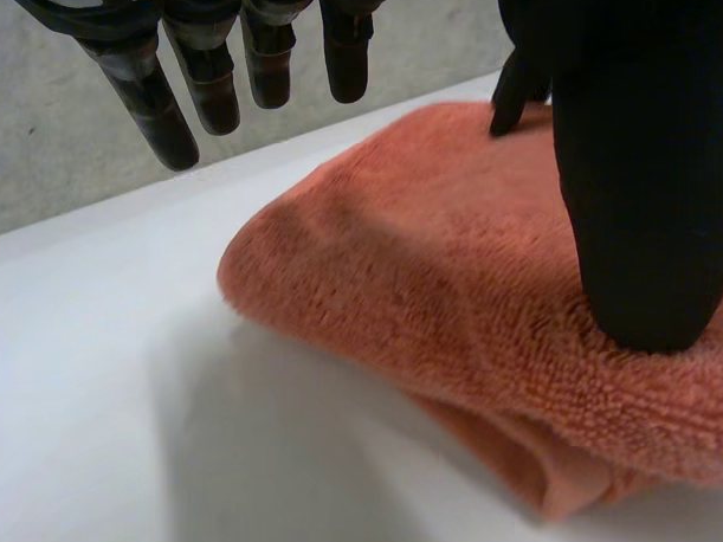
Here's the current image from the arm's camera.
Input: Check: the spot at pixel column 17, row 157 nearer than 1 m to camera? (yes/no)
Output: yes
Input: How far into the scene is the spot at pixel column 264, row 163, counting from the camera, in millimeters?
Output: about 593 mm
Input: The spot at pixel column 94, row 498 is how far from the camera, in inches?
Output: about 9.3 in
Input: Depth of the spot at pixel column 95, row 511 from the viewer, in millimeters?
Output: about 230 mm
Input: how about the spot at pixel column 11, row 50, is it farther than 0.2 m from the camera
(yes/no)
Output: yes
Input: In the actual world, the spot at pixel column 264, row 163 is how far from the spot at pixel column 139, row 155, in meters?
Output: about 0.167 m
